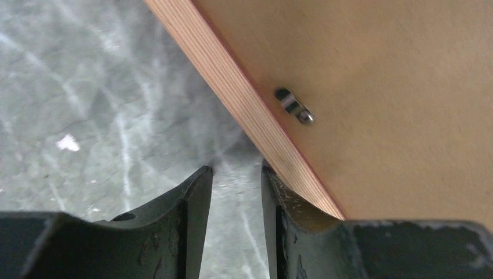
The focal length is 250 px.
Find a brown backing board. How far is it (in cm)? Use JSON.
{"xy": [177, 13], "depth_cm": 11.0}
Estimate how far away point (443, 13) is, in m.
0.12
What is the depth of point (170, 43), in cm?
12.3
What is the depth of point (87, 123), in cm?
14.0
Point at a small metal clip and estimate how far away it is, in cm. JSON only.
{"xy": [293, 107], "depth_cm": 13.2}
